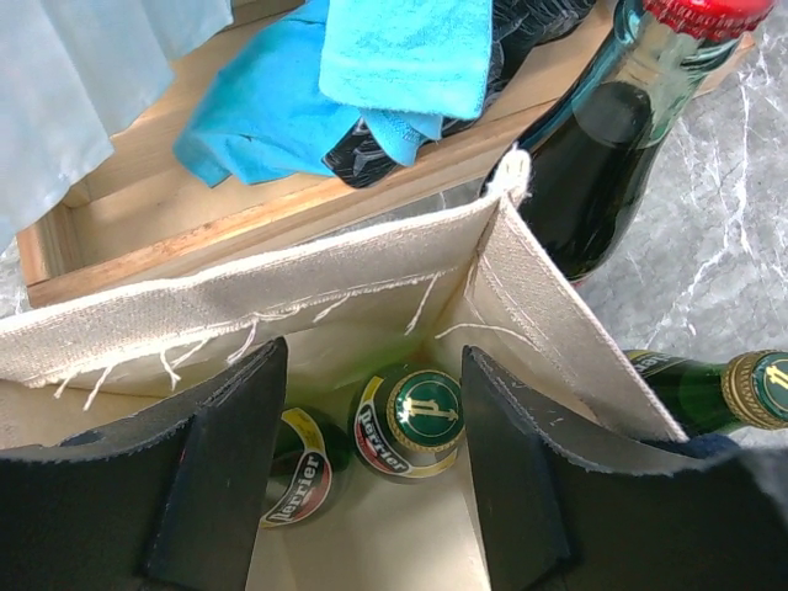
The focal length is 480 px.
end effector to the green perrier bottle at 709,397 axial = 0.011 m
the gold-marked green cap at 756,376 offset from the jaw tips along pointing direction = 0.006 m
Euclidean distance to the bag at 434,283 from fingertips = 0.032 m
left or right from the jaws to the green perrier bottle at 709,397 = Right
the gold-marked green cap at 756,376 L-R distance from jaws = 0.134 m to the right
